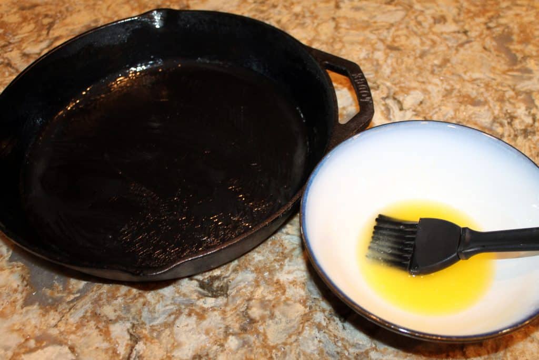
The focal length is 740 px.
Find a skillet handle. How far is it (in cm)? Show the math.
Pixel: (359, 90)
Edge pixels: (338, 57), (357, 133)
Size in pixels = √((357 - 338)² + (133 - 57)²) = 78 px
Real size ≈ 6.6 cm
Distance = focal length · real size / size in pixels = 740 · 6.6 / 78 = 62.6 cm
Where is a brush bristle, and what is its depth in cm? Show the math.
Pixel: (393, 242)
Edge pixels: (391, 265), (394, 219)
Size in pixels = √((394 - 391)² + (265 - 219)²) = 46 px
Real size ≈ 3.6 cm
Distance = focal length · real size / size in pixels = 740 · 3.6 / 46 = 57.9 cm
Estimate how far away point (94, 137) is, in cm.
69.8
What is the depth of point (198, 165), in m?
0.66
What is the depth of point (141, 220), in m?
0.62
